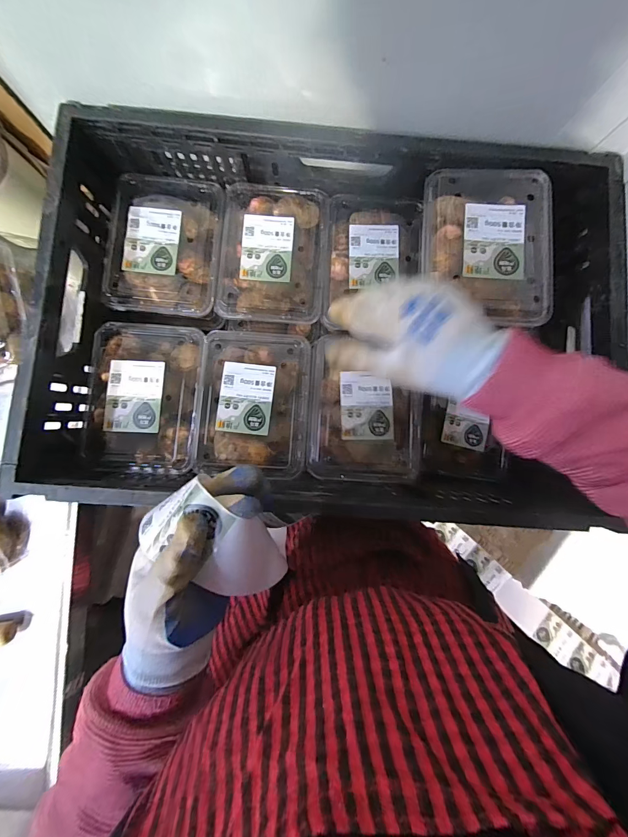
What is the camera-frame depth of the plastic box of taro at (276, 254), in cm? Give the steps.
Edges: (270, 186), (270, 323)
True span across the view ~ 17.6 cm
Span in pixels = 323 - 186 = 137 px
Focal length ~ 360 px
Depth = focal length * true span / span in pixels = 360 * 17.6 / 137 = 46.2 cm
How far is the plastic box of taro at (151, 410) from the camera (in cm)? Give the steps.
Edges: (145, 324), (145, 476)
True span across the view ~ 17.9 cm
Span in pixels = 476 - 324 = 152 px
Depth = focal length * true span / span in pixels = 360 * 17.9 / 152 = 42.4 cm
